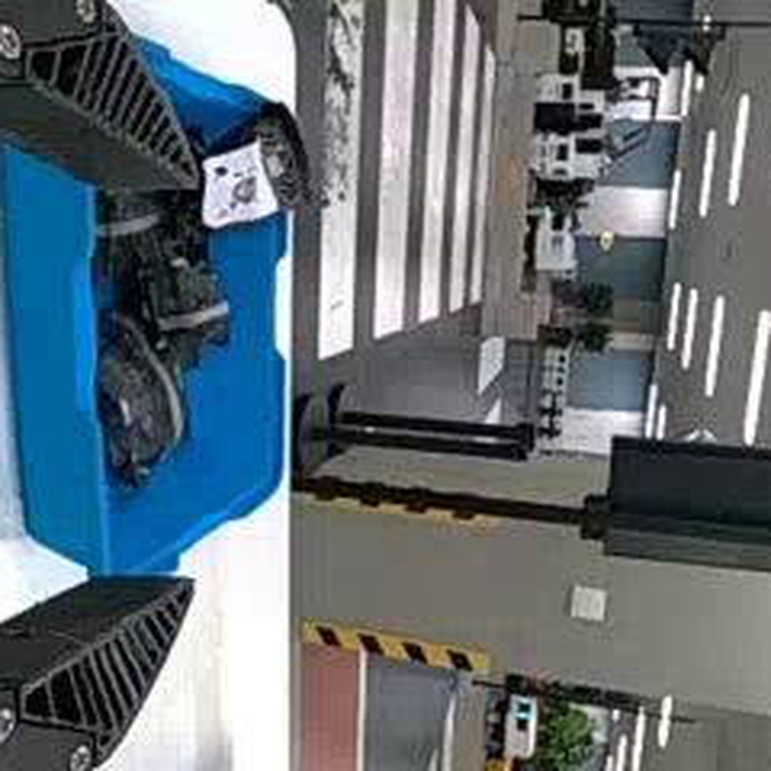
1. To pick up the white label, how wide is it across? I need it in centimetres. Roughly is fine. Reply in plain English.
My estimate is 5 cm.
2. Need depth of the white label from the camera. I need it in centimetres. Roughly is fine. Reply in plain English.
That's 50 cm.
